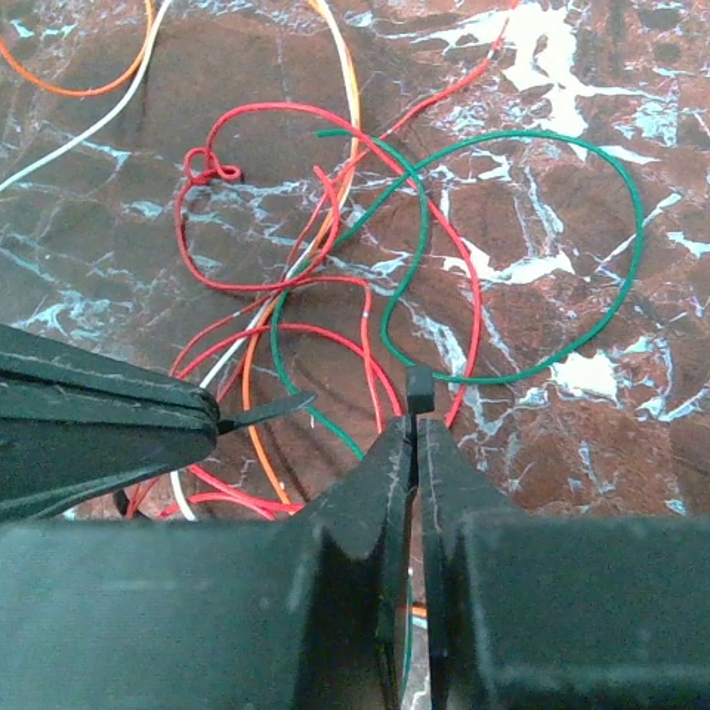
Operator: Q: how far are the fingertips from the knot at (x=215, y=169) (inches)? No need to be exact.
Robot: roughly 5 inches
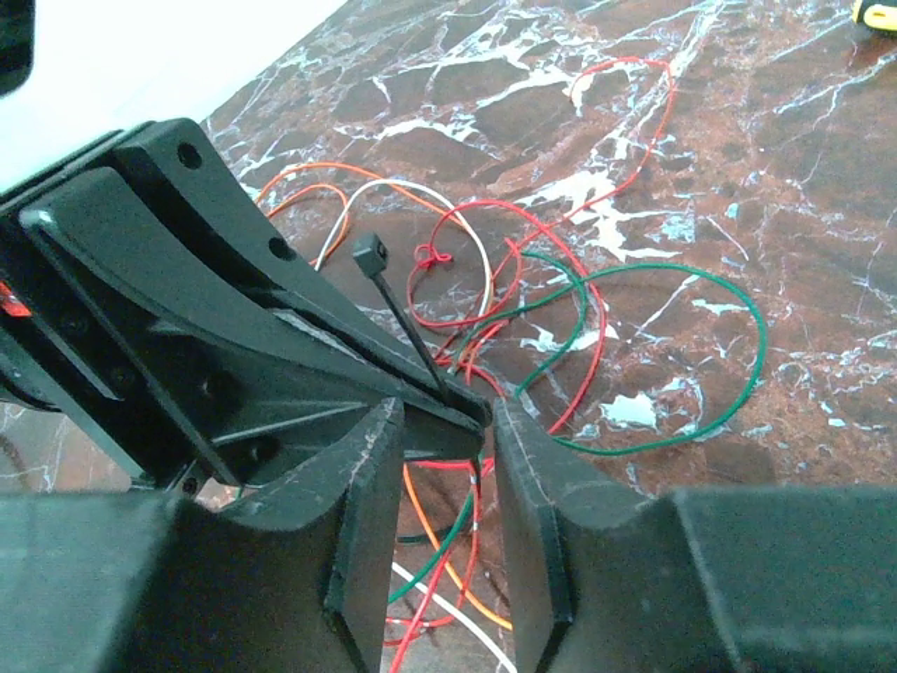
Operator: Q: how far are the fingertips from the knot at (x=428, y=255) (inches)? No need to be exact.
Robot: roughly 7 inches
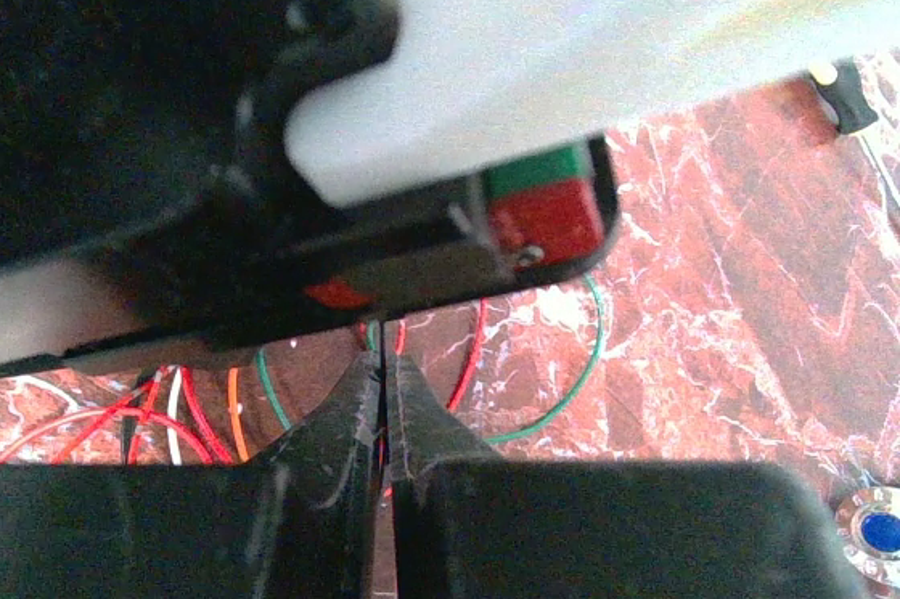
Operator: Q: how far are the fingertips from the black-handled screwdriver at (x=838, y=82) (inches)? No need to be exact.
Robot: roughly 13 inches
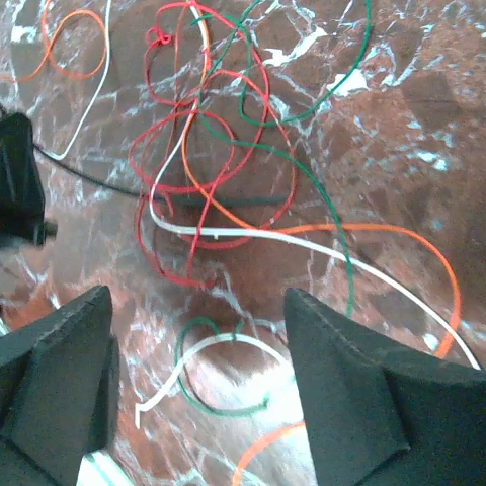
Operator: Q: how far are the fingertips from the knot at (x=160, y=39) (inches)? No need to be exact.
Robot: roughly 9 inches
